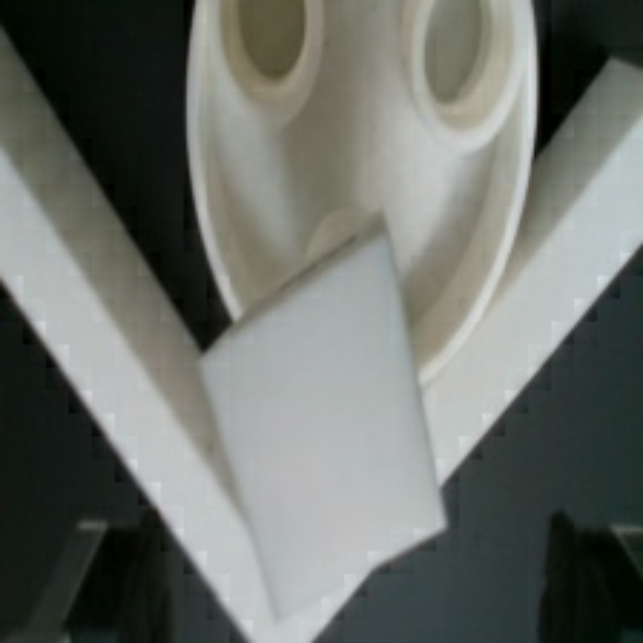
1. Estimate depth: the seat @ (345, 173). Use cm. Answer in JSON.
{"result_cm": 15.9}
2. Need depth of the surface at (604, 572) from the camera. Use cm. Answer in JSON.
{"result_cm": 7.2}
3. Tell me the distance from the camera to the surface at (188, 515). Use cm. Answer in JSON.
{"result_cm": 16.3}
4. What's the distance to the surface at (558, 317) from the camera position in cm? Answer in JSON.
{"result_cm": 14.3}
